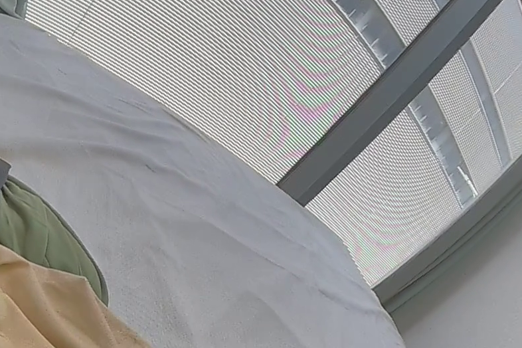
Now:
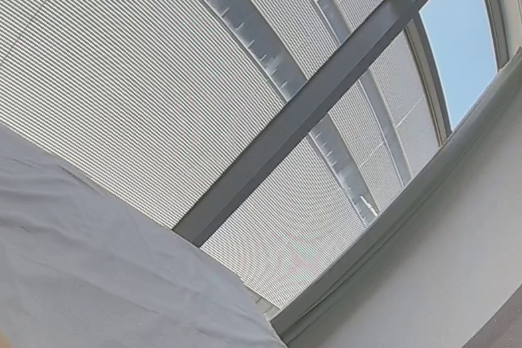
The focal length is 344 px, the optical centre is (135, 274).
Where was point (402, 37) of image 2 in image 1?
out of view
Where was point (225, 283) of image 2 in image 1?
[332, 246]
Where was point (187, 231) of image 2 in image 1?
[288, 192]
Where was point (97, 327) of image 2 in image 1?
[234, 277]
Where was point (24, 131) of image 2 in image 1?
[125, 77]
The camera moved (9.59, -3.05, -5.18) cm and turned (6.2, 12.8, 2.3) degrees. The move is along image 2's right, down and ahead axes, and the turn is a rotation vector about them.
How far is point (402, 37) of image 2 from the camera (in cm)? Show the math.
Same point in image 1: out of view, so can't triangulate
Depth ≈ 123.7 cm
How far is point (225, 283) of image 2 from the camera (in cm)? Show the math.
Same point in image 1: (332, 246)
Lens distortion: too large to triangulate
Depth ≈ 144.9 cm
